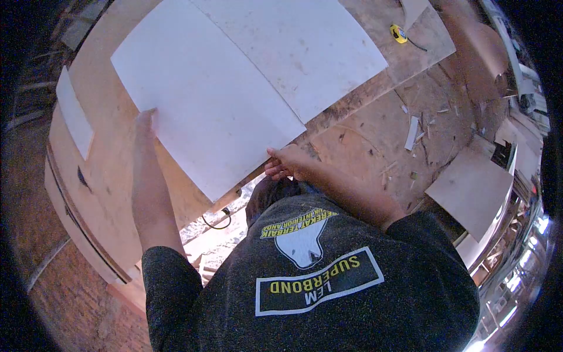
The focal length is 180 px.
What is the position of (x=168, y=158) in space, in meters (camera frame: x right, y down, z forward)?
(-0.367, -0.062, 0.516)

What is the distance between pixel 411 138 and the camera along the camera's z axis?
1.311 metres

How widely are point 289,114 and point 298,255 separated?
0.365 m

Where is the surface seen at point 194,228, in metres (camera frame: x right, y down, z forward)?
(-0.805, 0.480, 1.527)

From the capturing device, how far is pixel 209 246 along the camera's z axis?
62.76 inches

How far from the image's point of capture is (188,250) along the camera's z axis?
60.96 inches

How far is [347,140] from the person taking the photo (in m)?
1.347

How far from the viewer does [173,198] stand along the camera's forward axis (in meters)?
0.550

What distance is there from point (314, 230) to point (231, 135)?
33.6 centimetres

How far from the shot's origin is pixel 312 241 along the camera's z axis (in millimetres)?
252

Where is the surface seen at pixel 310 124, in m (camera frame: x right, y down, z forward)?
(0.090, -0.153, 0.504)

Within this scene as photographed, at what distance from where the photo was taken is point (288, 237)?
27.6cm

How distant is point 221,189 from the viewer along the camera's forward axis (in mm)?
507

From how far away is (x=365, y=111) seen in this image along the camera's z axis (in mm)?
1266
